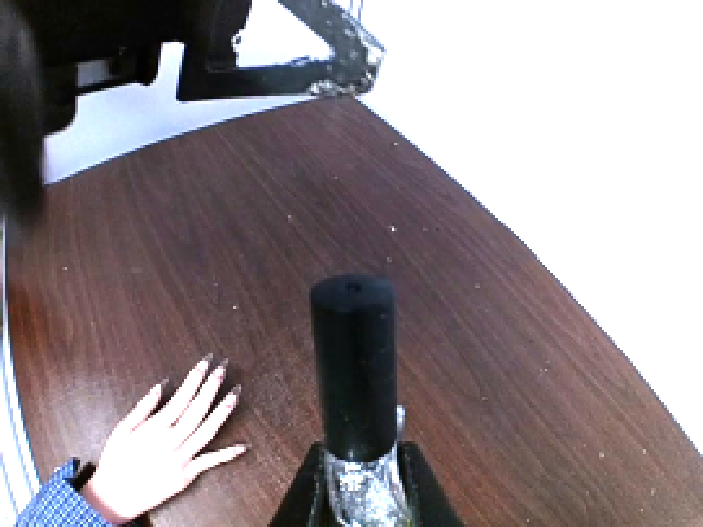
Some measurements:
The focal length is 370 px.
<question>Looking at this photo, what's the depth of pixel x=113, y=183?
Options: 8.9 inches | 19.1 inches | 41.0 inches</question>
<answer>19.1 inches</answer>
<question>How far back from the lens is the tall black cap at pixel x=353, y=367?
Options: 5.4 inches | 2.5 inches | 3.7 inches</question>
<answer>2.5 inches</answer>
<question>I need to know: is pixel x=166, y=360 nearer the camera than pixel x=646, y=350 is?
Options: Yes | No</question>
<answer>Yes</answer>
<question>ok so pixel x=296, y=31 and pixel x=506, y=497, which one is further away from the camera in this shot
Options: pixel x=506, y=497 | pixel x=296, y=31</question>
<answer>pixel x=296, y=31</answer>
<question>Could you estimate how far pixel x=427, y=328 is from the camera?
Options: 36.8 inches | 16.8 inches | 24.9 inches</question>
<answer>16.8 inches</answer>
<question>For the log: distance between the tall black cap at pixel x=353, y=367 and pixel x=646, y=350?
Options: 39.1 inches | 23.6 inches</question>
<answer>23.6 inches</answer>
